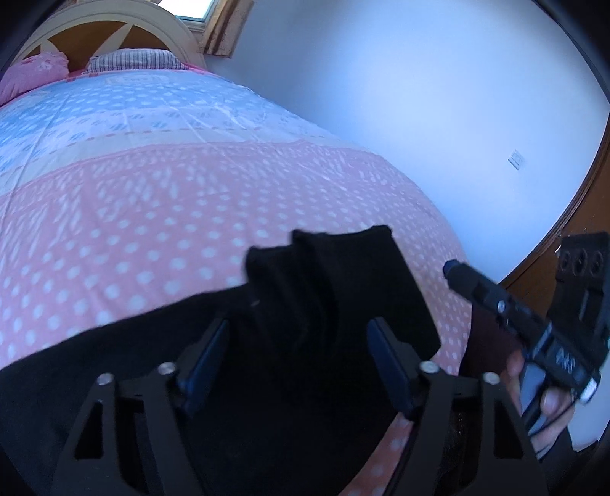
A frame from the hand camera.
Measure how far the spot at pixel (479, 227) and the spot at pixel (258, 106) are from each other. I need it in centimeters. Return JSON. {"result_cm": 112.8}
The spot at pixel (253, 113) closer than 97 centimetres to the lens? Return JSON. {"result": true}
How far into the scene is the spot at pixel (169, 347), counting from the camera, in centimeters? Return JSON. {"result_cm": 10.0}
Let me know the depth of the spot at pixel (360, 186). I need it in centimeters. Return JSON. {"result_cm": 36.2}
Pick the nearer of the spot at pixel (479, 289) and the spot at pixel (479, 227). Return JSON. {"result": "spot at pixel (479, 289)"}
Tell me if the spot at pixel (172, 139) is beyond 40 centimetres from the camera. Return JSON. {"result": false}
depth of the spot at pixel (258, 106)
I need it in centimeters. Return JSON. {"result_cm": 59.3}
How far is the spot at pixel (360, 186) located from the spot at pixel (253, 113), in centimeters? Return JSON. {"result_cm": 36.3}
